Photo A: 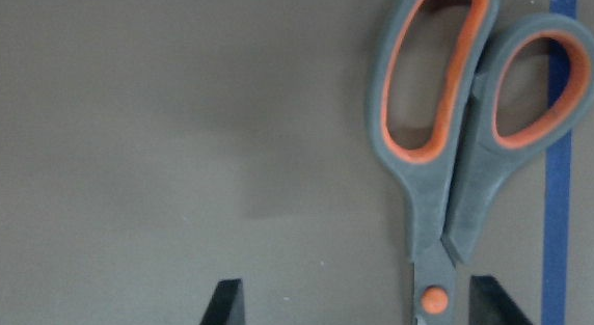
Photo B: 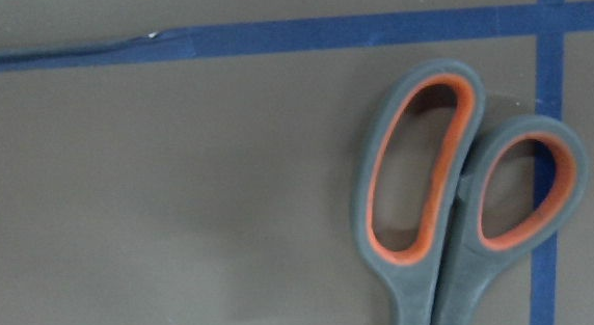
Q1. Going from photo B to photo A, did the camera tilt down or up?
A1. Down

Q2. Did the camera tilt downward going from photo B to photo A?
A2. Yes

